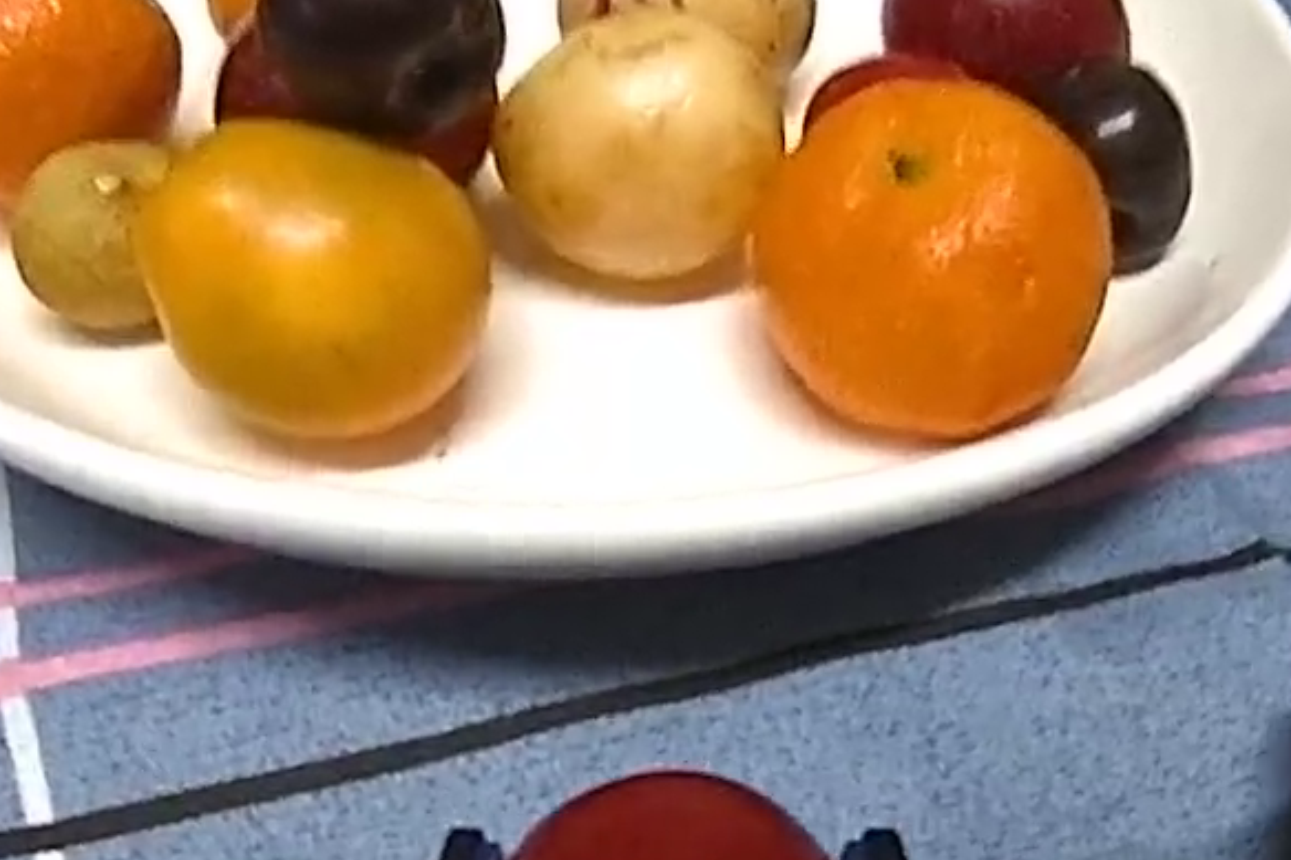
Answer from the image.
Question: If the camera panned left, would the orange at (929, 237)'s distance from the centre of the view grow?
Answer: Yes.

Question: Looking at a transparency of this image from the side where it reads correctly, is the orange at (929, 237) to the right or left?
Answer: Right.

